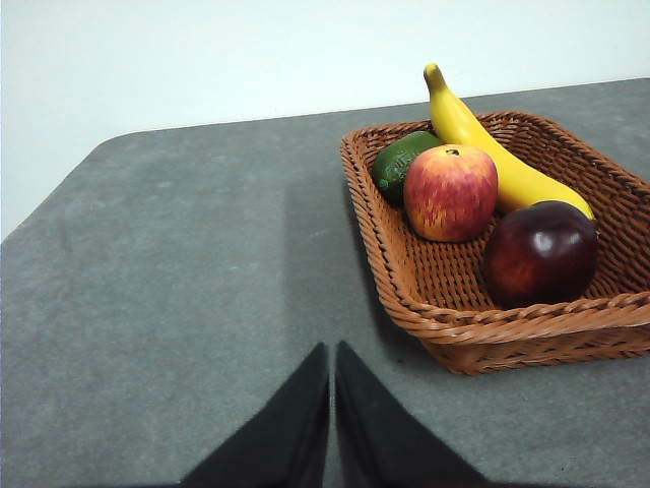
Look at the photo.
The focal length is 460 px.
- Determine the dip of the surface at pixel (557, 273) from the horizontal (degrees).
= 77
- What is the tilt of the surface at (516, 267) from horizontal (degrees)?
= 77
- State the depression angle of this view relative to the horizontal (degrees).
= 32
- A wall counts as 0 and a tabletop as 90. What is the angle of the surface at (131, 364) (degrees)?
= 90
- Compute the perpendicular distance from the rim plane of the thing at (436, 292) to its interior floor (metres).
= 0.053
